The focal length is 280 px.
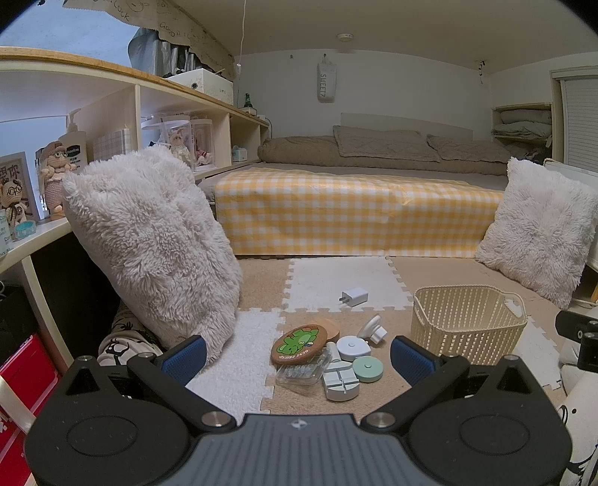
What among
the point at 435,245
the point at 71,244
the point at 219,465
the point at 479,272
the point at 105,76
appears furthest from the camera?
the point at 435,245

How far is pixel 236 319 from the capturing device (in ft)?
1.85

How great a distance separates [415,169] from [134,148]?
1.78m

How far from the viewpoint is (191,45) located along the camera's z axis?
1.04 metres

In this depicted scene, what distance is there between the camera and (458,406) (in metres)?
0.06

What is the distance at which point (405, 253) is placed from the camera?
835mm

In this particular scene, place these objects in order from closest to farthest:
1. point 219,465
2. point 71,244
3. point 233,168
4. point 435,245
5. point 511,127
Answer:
point 219,465 < point 71,244 < point 435,245 < point 233,168 < point 511,127

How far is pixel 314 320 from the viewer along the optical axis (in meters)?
0.53

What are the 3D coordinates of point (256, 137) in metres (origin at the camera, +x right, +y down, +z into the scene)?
(-0.279, -0.924, 1.734)

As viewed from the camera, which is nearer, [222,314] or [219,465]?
[219,465]

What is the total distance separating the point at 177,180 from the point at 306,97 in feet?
6.25

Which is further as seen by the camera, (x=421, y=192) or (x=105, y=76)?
(x=421, y=192)

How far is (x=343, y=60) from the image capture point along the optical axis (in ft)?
5.68

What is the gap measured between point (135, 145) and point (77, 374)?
1.947 feet

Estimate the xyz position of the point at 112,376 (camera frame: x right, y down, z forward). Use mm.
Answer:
(-67, 38, 80)

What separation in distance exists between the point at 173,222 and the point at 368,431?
40.8 centimetres

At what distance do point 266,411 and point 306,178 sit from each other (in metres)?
0.64

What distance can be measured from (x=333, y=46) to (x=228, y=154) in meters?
1.47

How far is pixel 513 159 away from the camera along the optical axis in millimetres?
670

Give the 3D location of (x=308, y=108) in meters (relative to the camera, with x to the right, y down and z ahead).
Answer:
(0.091, -1.296, 1.935)

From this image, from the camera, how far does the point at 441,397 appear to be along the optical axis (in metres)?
0.07

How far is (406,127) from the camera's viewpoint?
1.95 metres
